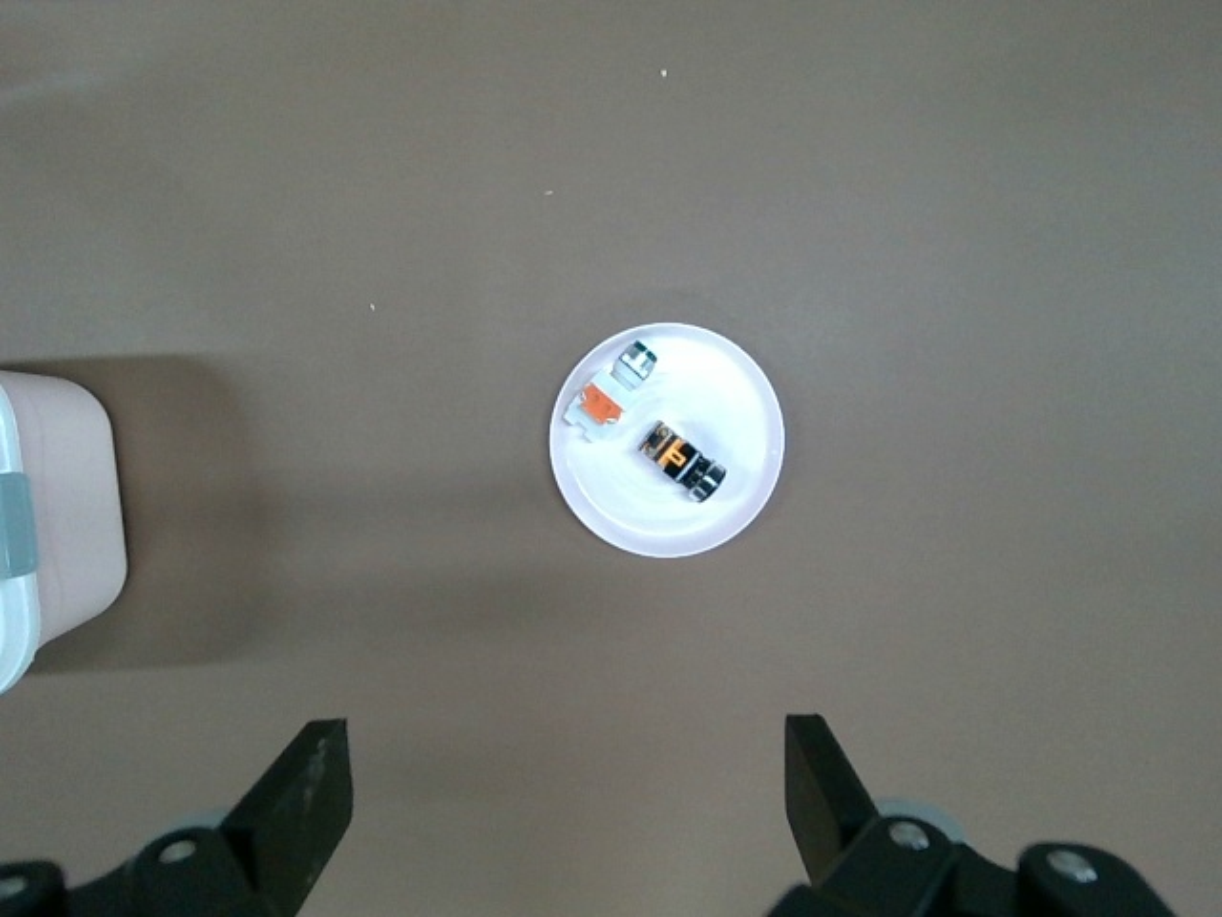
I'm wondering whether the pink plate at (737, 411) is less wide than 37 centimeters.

yes

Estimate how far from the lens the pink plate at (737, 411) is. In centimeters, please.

59 centimeters

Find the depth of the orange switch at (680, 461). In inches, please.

22 inches

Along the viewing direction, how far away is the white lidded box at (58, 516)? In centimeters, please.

51 centimeters

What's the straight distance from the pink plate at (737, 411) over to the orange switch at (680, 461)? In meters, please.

0.07 meters

